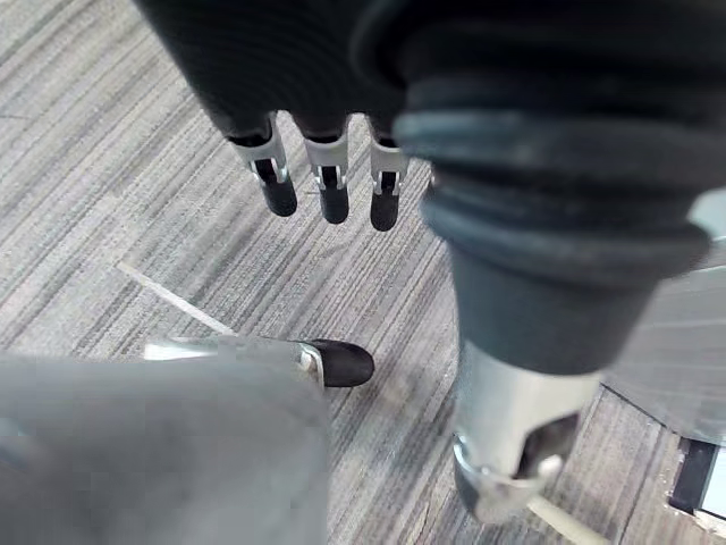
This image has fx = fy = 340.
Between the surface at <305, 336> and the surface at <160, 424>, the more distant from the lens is the surface at <305, 336>.
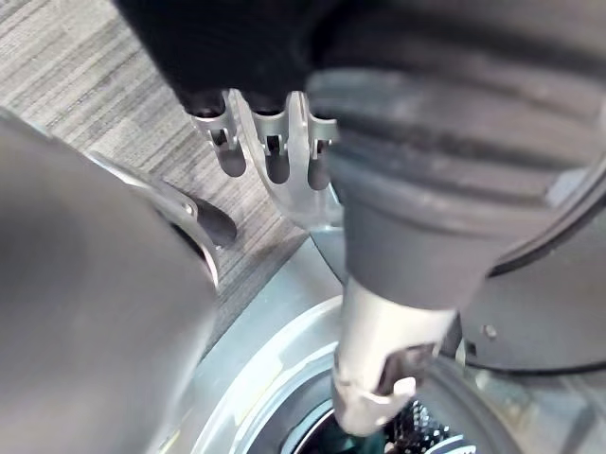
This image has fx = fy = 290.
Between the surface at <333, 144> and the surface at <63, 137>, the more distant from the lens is the surface at <63, 137>.
